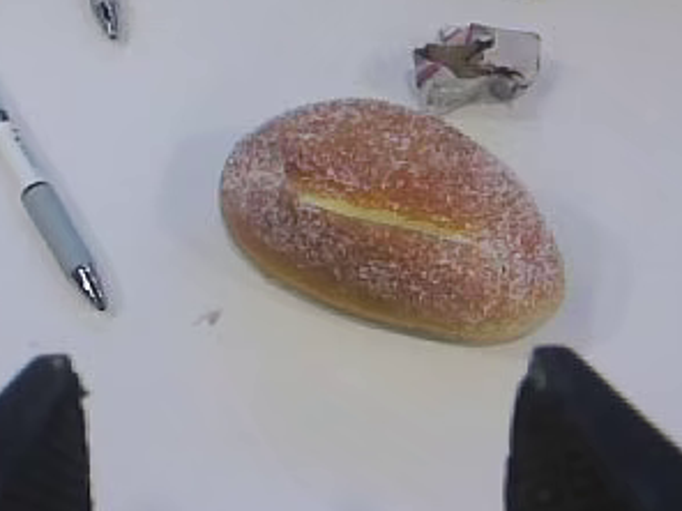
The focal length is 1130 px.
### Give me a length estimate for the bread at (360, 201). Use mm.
About 111 millimeters

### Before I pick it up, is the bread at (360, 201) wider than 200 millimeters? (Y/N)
N

